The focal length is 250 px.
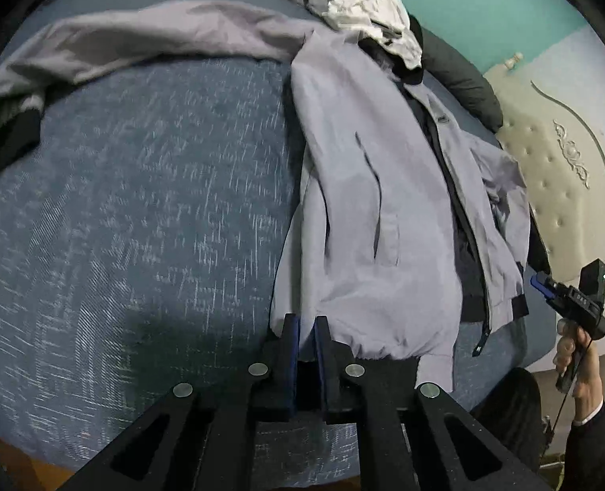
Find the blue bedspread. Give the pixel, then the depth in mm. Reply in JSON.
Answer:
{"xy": [144, 224], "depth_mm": 124}

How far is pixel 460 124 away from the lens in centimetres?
63.9

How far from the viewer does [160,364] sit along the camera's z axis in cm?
10.0

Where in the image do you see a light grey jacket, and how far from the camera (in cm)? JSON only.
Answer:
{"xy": [363, 208], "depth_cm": 16.1}

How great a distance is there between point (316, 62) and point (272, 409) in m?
0.289

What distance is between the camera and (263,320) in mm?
140

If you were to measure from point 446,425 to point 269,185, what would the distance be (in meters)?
0.181

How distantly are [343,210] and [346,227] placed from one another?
1.2cm

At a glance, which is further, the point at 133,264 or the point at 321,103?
the point at 321,103

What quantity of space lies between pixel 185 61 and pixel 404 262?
28.4 centimetres

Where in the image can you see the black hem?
(383,369)

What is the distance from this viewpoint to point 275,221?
6.84 inches

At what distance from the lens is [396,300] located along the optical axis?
5.74 inches

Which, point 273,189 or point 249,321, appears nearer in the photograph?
point 249,321

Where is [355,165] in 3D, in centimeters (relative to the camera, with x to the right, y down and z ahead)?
(4.0, -6.1, 17.6)

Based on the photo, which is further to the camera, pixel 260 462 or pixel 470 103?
pixel 470 103

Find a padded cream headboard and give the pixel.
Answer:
(562, 192)

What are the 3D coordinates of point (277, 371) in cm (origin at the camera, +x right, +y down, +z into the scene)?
(-0.9, 4.4, 7.7)

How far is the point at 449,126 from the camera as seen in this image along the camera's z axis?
424mm

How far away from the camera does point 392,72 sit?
18.25 inches

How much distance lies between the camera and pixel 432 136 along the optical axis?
1.286 feet
